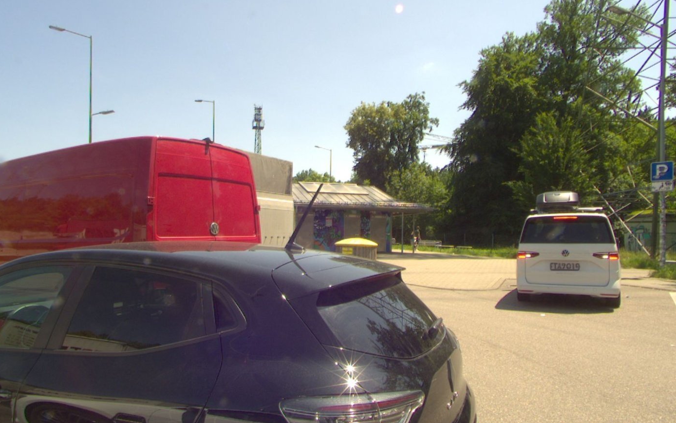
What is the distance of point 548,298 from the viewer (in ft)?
38.0

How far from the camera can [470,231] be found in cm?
5730

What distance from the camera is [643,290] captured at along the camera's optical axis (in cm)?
1352

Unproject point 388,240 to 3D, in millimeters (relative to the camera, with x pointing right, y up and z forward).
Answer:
(3172, -1808, 30894)

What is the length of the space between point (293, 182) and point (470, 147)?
148ft

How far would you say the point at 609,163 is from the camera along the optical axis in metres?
54.5

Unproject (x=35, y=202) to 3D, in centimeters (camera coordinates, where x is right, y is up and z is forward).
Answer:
(-392, 11, 588)

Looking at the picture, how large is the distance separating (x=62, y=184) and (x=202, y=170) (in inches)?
72.2

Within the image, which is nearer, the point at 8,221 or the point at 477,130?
the point at 8,221

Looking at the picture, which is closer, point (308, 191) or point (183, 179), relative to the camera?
point (183, 179)

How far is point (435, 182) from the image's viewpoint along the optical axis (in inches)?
2699

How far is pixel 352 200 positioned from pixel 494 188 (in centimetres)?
2848

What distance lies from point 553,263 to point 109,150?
8487 millimetres

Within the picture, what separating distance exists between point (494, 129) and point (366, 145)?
1730cm

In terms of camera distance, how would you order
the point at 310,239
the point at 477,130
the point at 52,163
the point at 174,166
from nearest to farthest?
the point at 174,166, the point at 52,163, the point at 310,239, the point at 477,130

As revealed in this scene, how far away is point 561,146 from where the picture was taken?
33.6 metres

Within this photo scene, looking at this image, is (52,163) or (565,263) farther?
(565,263)

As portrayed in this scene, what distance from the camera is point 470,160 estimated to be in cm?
5598

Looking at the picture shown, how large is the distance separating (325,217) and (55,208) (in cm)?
2424

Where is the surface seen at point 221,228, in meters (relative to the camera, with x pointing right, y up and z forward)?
(-1.37, -0.19, 5.52)

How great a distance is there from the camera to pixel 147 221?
4.71m

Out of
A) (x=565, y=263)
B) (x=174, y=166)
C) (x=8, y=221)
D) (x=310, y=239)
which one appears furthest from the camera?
(x=310, y=239)

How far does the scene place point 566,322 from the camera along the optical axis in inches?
329
